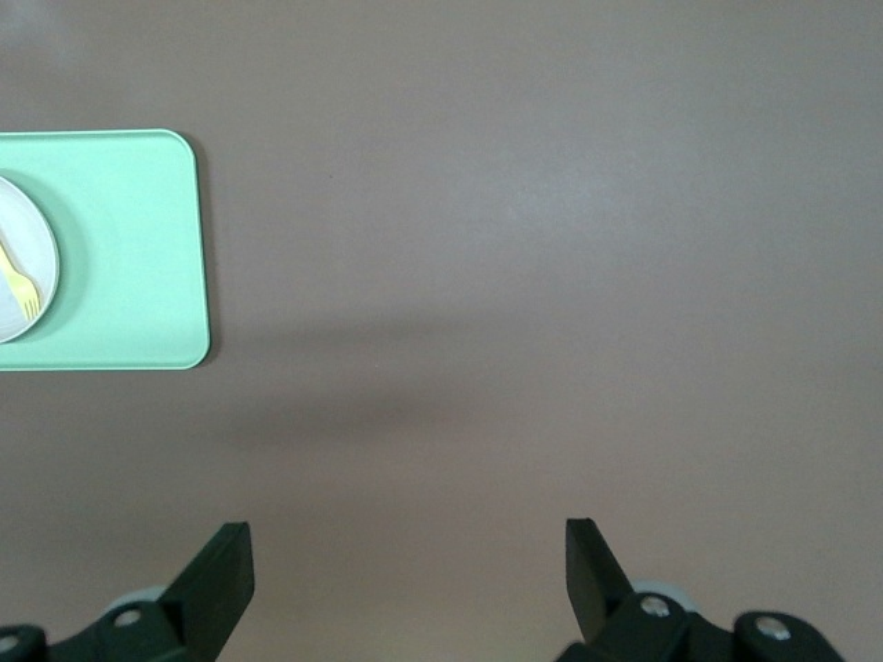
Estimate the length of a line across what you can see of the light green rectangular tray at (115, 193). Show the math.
Actual size ≈ 26.7 cm
Edge pixels: (103, 131), (105, 369)
Apparent size = √((105 − 103)² + (369 − 131)²) = 238 px
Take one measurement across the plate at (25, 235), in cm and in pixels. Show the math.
Actual size ≈ 5.5 cm
Edge pixels: (10, 259), (58, 259)
Apparent size = 58 − 10 = 48 px
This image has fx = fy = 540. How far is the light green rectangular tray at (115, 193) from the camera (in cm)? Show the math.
Distance = focal length × actual size ÷ apparent size = 540 × 26.7 ÷ 238 = 60.6 cm
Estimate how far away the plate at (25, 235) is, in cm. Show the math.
Distance = focal length × actual size ÷ apparent size = 540 × 5.5 ÷ 48 = 61.9 cm
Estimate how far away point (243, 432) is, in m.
0.627
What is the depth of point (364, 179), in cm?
58.0
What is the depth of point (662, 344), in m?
0.592
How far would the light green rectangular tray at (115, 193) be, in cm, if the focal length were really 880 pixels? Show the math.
Distance = focal length × actual size ÷ apparent size = 880 × 26.7 ÷ 238 = 98.7 cm
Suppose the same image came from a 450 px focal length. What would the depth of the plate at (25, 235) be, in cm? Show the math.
Distance = focal length × actual size ÷ apparent size = 450 × 5.5 ÷ 48 = 51.6 cm
